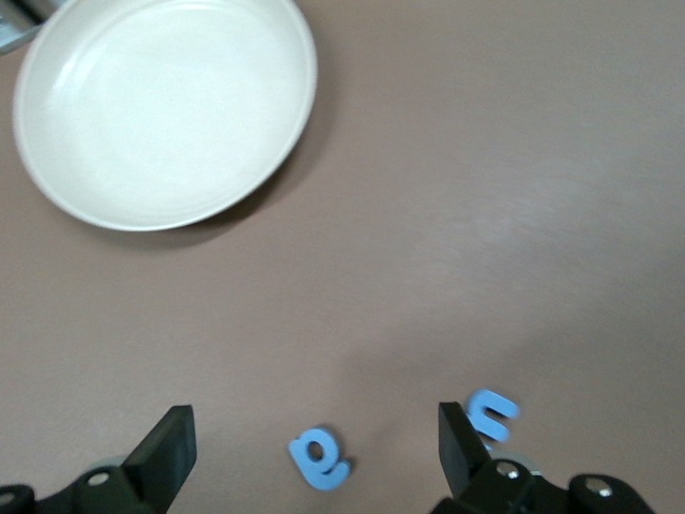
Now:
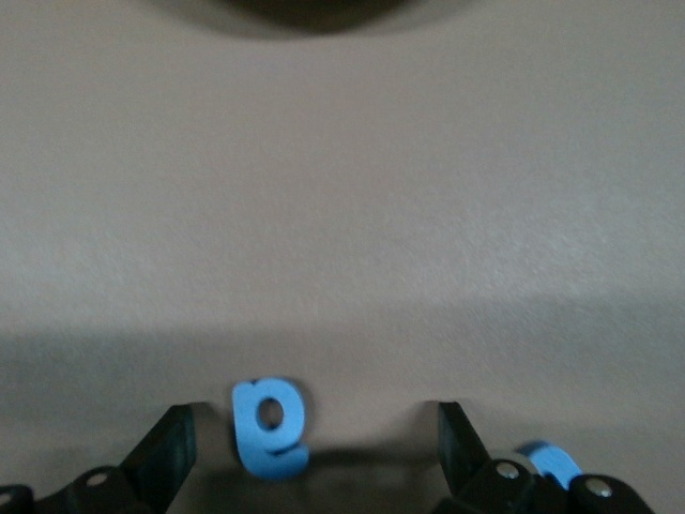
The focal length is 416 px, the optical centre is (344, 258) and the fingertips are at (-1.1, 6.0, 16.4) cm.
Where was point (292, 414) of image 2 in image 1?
[328, 446]
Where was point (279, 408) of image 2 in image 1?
[319, 445]
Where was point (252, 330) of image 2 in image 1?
[284, 407]
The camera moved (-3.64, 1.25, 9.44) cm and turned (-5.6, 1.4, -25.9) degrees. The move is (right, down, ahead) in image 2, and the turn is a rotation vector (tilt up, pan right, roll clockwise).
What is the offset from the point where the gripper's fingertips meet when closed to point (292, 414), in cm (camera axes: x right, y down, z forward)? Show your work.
Match in image 1: (328, 446)
Lens distortion: small
With the camera's turn undone = (328, 446) rotated by (5.6, -1.4, 25.9) degrees = (250, 374)
Parallax in x = 250 − 292 = -42 px
Pixels from centre = 250 − 344 = -94 px
Depth = (focal length × move right − pixels from centre × move ahead) ÷ parallax = (416 × (-3.64) − (-94) × 9.44) ÷ (-42) = (-1514.24 − (-887.36)) ÷ (-42) = -626.88 ÷ (-42) = 14.9 cm
Right of the camera = (x − centre x) × depth ÷ focal length = (292 − 344) × 14.9 ÷ 416 = -1.9 cm
Down from the camera = (y − centre y) × depth ÷ focal length = (414 − 258) × 14.9 ÷ 416 = 5.6 cm
Offset = (right, down, depth) − fingertips = (-1.9, 5.6, 14.9) − (-1.1, 6.0, 16.4) = (-0.8, -0.4, -1.5) cm
Between the fingers? yes
